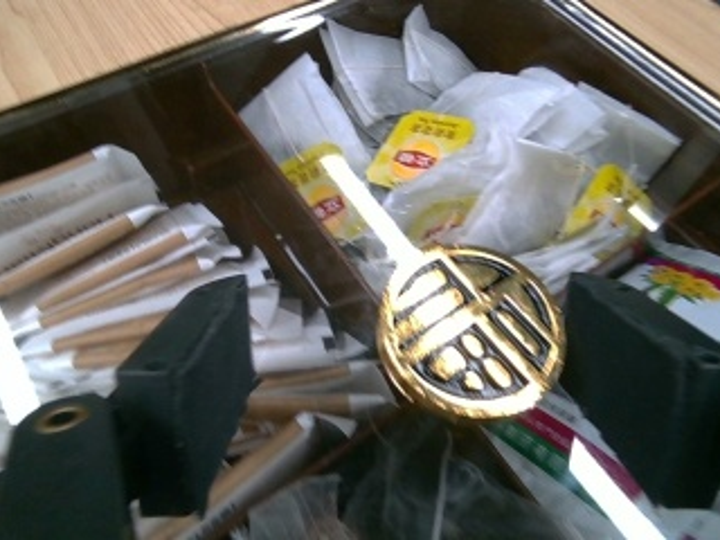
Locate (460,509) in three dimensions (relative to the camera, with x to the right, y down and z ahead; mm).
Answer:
(20, 47, 95)

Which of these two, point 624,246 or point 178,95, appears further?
point 178,95

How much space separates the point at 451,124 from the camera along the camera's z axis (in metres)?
0.158

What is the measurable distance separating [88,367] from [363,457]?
0.069 metres

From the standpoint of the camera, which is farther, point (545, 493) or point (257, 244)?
point (257, 244)

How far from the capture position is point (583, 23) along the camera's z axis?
17.2cm

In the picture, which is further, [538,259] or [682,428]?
[538,259]

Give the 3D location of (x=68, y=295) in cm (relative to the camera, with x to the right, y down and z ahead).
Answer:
(-8.1, 0.7, 13.6)

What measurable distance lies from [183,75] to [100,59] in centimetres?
12.0

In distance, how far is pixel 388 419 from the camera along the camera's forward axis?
0.354 ft

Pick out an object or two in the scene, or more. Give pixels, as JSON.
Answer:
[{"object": "round gold emblem", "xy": [471, 334]}]

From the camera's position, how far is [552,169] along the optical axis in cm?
14.5

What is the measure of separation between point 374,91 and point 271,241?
0.064m

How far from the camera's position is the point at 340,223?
0.160 metres

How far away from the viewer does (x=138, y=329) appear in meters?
0.125

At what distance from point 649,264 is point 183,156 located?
166 millimetres

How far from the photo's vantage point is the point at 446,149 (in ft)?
0.502

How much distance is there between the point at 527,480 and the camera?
116mm
